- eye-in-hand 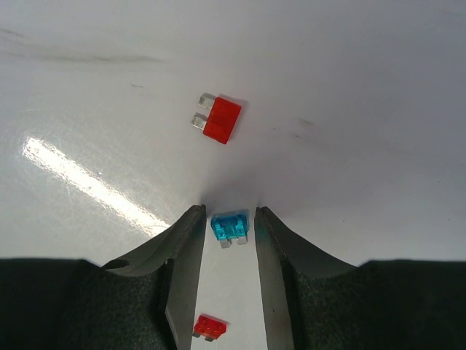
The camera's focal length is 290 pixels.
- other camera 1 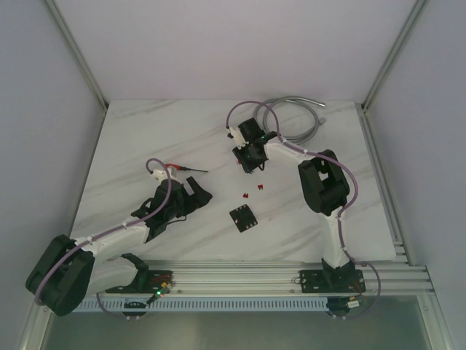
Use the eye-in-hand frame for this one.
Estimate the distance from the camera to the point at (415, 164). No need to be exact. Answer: Its depth is about 14 cm.
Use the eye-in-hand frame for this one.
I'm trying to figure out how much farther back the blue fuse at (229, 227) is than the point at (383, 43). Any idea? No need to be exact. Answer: Roughly 3 cm.
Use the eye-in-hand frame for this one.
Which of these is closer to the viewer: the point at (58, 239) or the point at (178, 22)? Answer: the point at (178, 22)
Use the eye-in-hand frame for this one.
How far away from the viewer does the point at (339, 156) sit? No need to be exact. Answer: The point at (339, 156) sits about 14 cm away.
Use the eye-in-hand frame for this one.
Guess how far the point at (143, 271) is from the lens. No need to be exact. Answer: Estimated at 6 cm.
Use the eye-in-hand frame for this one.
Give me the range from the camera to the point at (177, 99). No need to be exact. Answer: 13 cm, roughly.
